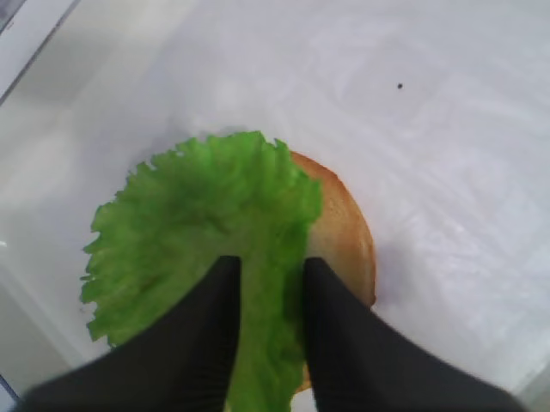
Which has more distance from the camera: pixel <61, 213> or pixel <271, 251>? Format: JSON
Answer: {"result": "pixel <61, 213>"}
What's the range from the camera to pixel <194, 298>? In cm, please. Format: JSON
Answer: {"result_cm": 9.1}
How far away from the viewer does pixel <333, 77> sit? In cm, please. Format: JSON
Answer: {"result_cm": 17.7}
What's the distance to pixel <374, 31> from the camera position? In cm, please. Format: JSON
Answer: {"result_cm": 17.4}
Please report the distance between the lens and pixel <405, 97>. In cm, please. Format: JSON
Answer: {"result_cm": 17.0}
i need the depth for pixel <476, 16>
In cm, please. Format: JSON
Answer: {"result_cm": 16.6}
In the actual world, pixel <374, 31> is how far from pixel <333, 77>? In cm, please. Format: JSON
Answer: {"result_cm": 2.5}
